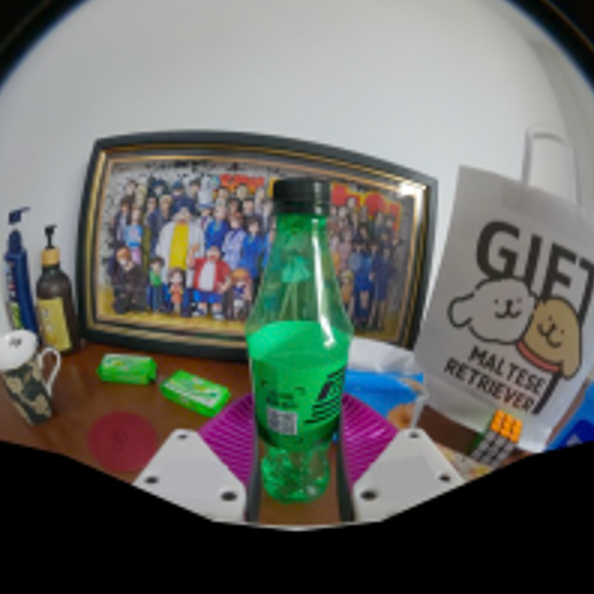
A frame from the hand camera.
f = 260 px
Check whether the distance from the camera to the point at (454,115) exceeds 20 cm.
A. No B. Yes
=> B
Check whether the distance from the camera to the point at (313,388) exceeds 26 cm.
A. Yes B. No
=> B
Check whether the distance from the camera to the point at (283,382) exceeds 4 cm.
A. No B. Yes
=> B
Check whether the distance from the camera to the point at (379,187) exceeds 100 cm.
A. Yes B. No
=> B
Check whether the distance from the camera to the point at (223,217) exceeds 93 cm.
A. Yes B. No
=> B
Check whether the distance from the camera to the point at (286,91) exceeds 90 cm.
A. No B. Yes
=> A
